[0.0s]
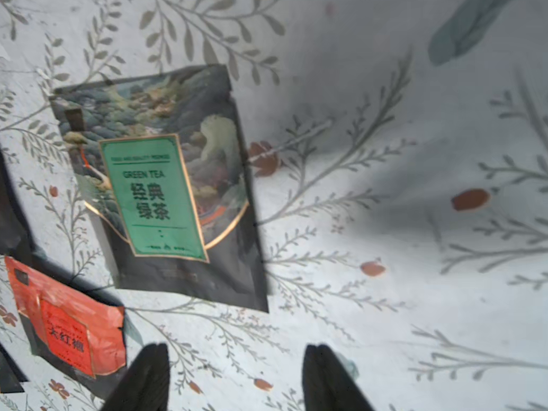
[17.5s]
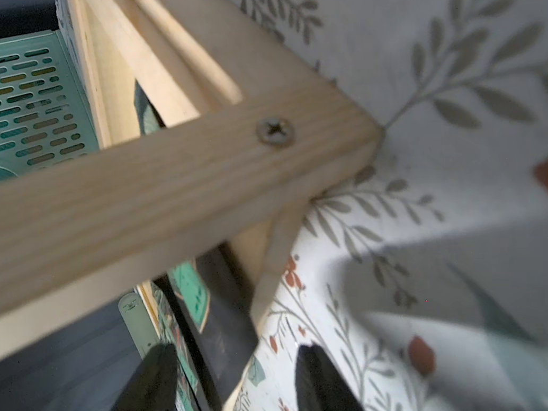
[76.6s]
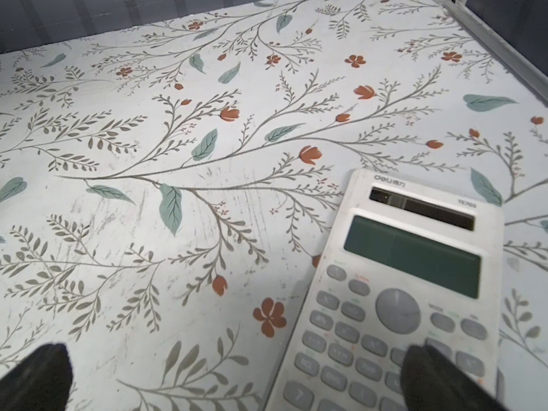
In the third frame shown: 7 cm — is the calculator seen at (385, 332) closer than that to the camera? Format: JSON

{"result": false}

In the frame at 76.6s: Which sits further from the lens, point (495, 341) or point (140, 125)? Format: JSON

{"result": "point (140, 125)"}

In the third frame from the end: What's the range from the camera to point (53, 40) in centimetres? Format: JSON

{"result_cm": 12.5}

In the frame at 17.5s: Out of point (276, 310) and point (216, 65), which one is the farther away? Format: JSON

{"result": "point (276, 310)"}

